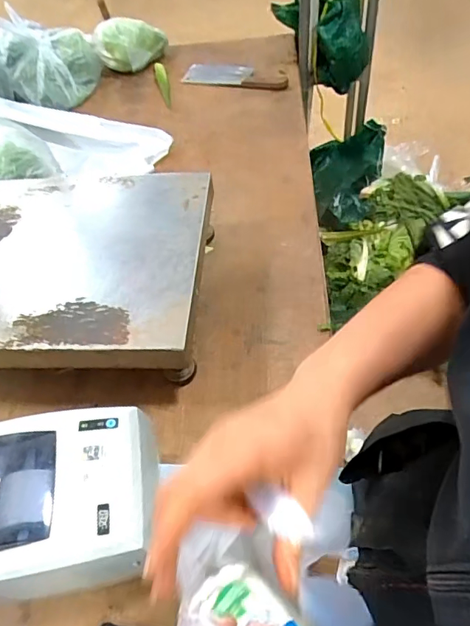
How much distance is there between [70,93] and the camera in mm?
1285

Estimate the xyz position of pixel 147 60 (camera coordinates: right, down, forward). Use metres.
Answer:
(-0.236, -0.684, 1.343)

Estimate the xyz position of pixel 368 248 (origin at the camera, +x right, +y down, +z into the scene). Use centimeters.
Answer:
(38.4, -18.4, 140.0)

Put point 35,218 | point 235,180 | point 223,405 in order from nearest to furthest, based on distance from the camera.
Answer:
point 223,405 → point 35,218 → point 235,180

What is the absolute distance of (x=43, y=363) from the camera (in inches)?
28.06

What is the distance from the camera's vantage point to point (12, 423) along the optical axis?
58.4 centimetres

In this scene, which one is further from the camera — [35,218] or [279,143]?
[279,143]

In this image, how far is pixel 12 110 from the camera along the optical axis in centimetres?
111.9

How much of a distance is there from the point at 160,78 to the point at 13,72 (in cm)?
36.7

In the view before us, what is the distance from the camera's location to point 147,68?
1362mm

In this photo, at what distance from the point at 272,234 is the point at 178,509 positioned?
2.359ft

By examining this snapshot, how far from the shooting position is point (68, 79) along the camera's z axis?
127.6 cm

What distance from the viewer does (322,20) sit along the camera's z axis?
122.0 cm

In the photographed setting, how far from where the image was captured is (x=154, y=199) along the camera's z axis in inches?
34.31

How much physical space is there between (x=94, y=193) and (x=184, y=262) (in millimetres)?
256

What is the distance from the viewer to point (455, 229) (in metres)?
0.40

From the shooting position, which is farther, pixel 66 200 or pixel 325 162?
pixel 325 162

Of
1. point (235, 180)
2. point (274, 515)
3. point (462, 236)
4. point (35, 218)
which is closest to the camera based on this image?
point (274, 515)

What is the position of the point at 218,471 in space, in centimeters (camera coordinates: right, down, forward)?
(-1.0, 9.4, 28.6)

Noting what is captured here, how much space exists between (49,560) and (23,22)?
4.134 ft

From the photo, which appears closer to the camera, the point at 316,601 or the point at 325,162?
the point at 316,601

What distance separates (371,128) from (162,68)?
1.975 ft

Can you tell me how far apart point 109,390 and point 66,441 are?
0.721 ft
